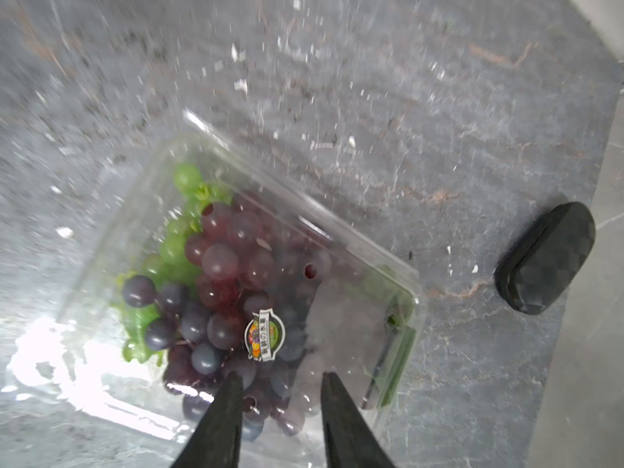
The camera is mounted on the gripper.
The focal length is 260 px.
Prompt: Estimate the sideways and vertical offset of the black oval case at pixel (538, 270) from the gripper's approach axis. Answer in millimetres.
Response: right by 286, down by 79

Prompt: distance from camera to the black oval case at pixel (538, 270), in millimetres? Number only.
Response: 298

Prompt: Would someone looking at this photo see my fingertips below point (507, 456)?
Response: no

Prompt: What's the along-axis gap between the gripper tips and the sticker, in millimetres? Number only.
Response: 42

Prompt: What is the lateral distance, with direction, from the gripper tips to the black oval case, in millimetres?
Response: right by 286

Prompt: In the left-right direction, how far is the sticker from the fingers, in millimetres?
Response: left by 12

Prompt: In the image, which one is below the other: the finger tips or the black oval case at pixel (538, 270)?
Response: the finger tips

